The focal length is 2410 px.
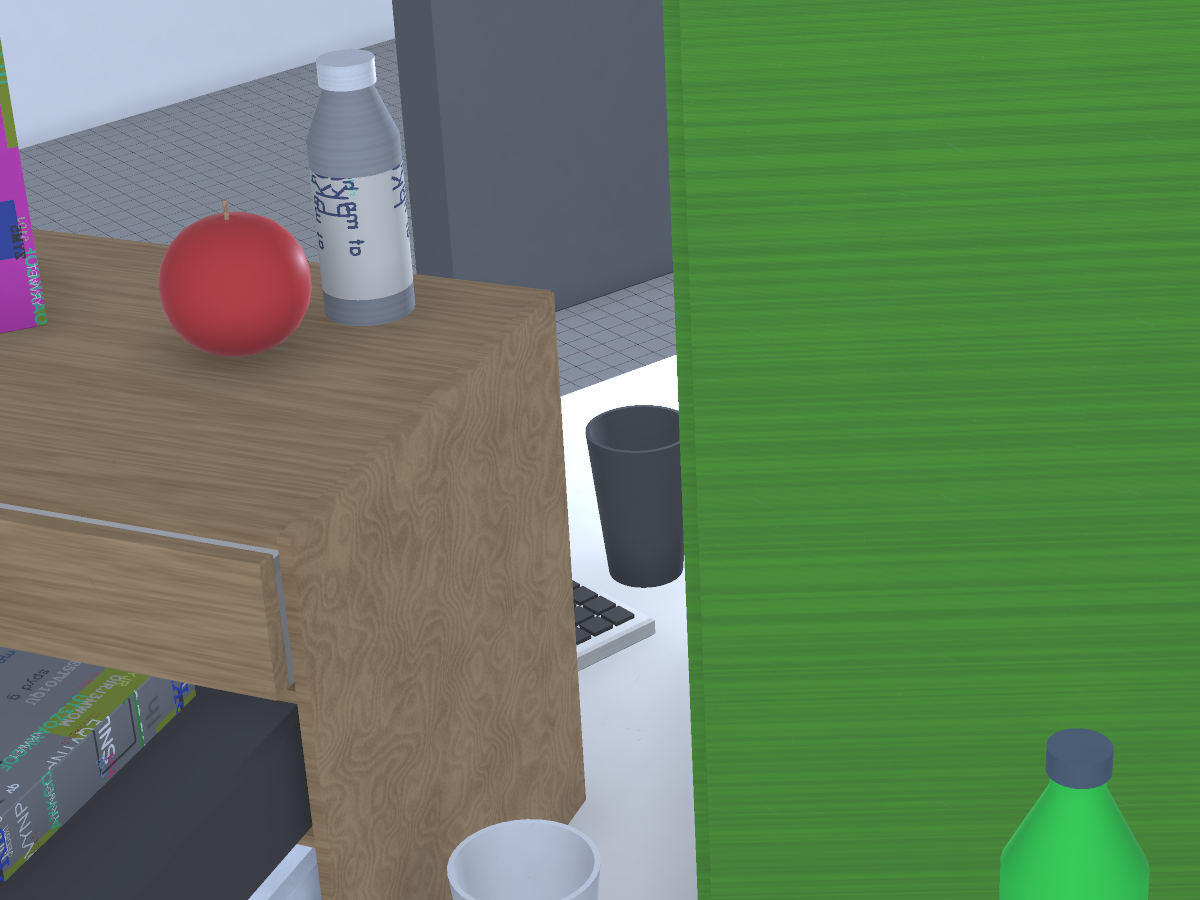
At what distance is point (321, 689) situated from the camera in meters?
1.12

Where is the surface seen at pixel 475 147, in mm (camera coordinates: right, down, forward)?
(-184, -448, 3571)

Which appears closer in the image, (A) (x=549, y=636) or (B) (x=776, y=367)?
(B) (x=776, y=367)

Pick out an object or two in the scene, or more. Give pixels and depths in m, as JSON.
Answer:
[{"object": "bottle", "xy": [358, 196], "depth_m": 1.247}]

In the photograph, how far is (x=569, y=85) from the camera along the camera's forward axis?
3.64 meters

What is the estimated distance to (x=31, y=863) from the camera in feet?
3.71

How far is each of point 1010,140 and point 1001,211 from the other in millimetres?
34

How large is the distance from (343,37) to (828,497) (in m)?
4.04

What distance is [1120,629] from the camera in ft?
3.92

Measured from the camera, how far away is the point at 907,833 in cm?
125.3

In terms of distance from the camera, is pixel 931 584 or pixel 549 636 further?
pixel 549 636

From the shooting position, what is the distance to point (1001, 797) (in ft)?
4.07

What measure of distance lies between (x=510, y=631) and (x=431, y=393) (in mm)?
174

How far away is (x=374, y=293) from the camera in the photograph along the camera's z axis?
50.08 inches

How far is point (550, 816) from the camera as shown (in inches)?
55.30

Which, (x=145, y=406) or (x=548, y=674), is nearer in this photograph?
(x=145, y=406)

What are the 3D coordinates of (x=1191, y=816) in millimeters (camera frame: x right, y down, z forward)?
(305, 189, 1244)

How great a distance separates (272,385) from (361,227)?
10.0 centimetres
